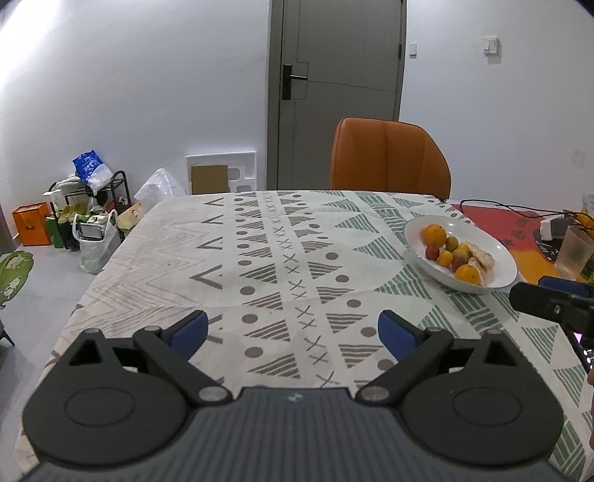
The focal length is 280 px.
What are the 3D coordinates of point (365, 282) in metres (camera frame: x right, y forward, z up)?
(0.094, 0.360, -0.047)

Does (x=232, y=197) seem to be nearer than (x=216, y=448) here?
No

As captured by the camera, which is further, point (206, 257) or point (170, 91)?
point (170, 91)

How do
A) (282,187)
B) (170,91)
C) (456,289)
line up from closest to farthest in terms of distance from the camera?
(456,289) → (170,91) → (282,187)

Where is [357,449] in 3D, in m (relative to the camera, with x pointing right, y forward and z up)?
(0.012, 0.041, -0.039)

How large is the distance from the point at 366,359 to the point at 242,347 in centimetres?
12.6

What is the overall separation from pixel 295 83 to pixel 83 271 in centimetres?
182.8

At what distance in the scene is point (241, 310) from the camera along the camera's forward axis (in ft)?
1.017

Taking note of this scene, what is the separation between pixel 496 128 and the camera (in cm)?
85.9

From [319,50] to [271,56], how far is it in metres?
0.301

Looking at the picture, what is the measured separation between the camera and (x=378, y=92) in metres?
1.572

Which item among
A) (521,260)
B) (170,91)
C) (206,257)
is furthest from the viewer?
(170,91)

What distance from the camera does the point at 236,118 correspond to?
156.9 centimetres

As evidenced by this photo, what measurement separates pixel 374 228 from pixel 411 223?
7.1 centimetres

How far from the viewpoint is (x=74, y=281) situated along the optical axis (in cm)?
134.4

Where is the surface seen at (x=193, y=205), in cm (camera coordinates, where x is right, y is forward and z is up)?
(-21.4, 55.0, 8.9)

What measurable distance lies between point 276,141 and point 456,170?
1100 millimetres

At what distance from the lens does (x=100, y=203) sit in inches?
60.55

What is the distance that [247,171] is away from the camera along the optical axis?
1.742m

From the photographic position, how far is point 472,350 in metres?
0.079

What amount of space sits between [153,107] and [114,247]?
0.928 metres

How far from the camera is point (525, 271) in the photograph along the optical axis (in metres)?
0.398

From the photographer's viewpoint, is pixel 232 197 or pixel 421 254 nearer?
pixel 421 254
